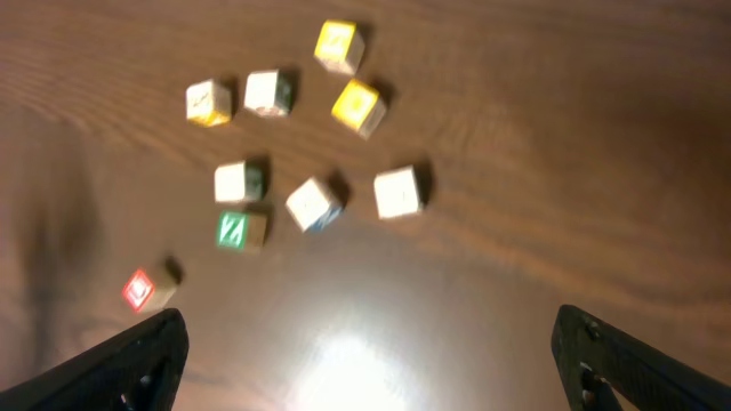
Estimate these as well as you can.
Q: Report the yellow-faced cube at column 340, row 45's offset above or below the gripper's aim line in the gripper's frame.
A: 6.4 cm up
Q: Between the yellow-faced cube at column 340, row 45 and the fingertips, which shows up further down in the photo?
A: the fingertips
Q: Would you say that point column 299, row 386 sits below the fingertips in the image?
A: yes
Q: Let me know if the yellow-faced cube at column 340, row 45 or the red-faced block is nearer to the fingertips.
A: yellow-faced cube
